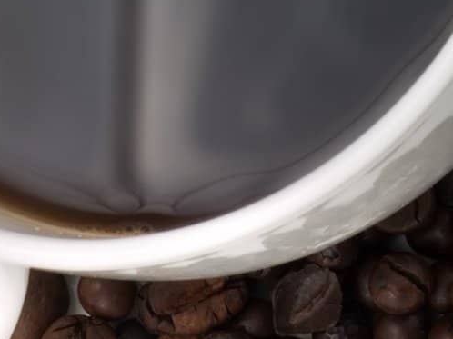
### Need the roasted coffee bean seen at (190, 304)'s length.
1 cm

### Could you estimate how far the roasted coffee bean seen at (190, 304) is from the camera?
21 cm

